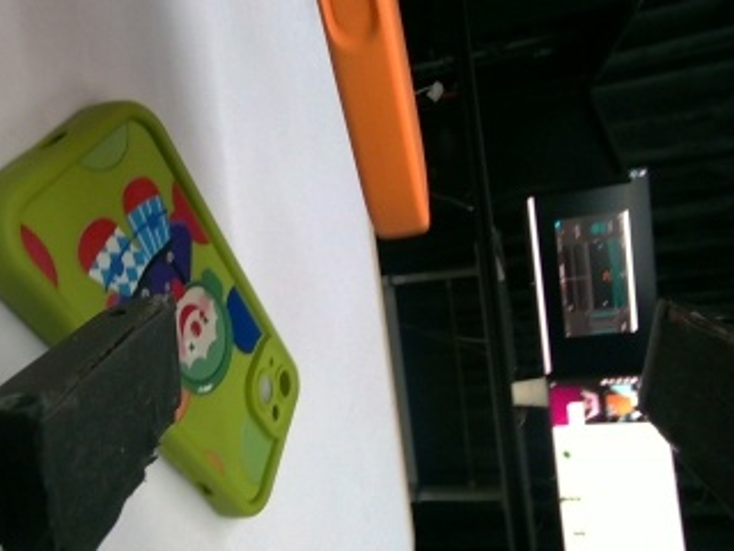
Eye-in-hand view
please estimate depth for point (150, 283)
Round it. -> It's about 15 centimeters away.
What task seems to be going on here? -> The gripper seems to be reaching for the phone case on the table, perhaps to pick it up.
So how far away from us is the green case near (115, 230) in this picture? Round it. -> The camera is 14 centimeters from the green case near (115, 230).
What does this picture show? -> A green phone case with a raised cartoon design lies on a white tabletop between dark gripper fingers, with an orange object near the table's edge and lit screens in the background.
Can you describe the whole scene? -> The view is tilted, with a white table on the left holding a green cartoon-decorated phone case and a smooth orange object. Dark gripper fingers come in from the left and right edges. Beyond the table the room is dark, with a lit display panel and a bright white area below it.
